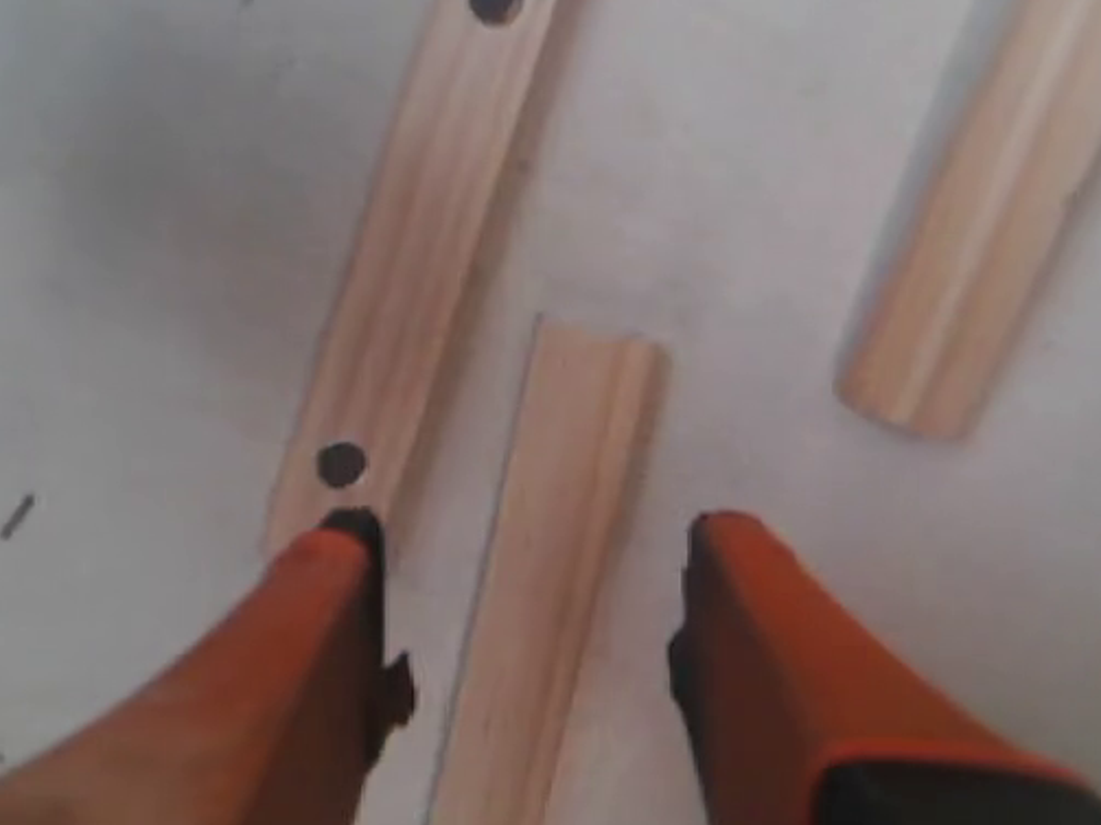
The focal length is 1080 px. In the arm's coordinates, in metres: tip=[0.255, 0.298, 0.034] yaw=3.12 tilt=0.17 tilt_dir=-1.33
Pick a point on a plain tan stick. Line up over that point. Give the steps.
Plain tan stick: at (557, 548)
Where the gripper would land: (553, 451)
Offset right in the image ≈ 0.001 m
Offset up in the image ≈ -0.016 m
Image right, in the arm's axes = (cos(yaw), sin(yaw)) = (cos(3.12), sin(3.12)) = (-1.000, 0.022)
Image up, in the arm's axes = (-sin(yaw), cos(yaw)) = (-0.022, -1.000)
Move = offset right × image right + offset up × image up = 0.001 × (-1.000, 0.022) + (-0.016) × (-0.022, -1.000) = (-0.001, 0.016) m
Goal = tip + move = (0.255, 0.298) + (-0.001, 0.016) = (0.254, 0.314) m
Length of the move = √((-0.001)² + 0.016²) = 0.016 m
Already lined up (within 0.02 m)? 0.016 < 0.02, so yes
